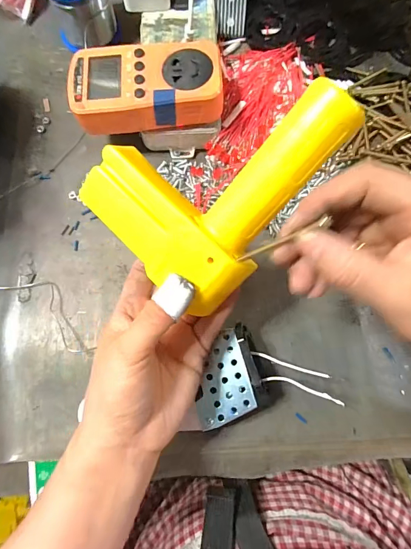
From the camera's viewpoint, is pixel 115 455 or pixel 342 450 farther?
pixel 342 450

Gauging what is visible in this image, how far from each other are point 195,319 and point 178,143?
0.585ft

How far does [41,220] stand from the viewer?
1.048 ft

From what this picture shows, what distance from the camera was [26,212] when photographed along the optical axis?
31.9 cm

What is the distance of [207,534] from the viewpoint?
0.277m

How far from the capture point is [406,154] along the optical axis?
1.064 ft

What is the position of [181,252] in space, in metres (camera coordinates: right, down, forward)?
(-0.014, -0.013, 0.203)

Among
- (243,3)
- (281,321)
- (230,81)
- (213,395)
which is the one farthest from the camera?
(243,3)

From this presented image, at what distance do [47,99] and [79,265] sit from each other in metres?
0.188

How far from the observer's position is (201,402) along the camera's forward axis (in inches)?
10.07

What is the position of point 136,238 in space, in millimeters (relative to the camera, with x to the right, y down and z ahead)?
(-43, -22, 212)

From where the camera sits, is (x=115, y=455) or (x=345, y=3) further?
(x=345, y=3)

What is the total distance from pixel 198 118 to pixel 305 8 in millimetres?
193

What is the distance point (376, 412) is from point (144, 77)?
33.3 cm

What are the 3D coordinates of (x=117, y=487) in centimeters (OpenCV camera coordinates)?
(-5.1, 12.4, 19.9)

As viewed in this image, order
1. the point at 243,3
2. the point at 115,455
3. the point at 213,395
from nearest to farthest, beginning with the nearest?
the point at 115,455, the point at 213,395, the point at 243,3

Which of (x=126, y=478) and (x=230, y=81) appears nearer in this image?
(x=126, y=478)

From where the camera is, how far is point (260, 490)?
0.327 meters

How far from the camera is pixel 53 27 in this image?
0.385 meters

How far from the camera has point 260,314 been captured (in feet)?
0.978

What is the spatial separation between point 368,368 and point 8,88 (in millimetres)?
439

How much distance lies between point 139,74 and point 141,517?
1.416ft

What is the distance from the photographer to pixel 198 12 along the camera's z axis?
34.5 cm
